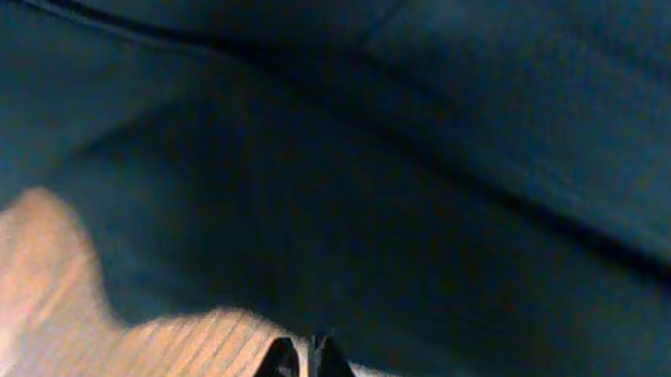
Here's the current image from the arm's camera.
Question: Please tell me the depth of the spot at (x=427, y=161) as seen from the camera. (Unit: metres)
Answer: 0.122

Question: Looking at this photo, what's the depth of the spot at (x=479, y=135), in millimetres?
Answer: 118

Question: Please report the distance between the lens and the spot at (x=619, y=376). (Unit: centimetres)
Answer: 11.2

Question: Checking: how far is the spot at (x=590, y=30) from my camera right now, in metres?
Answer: 0.110

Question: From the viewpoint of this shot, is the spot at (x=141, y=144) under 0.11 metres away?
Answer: Nope

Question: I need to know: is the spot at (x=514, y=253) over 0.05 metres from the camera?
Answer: Yep

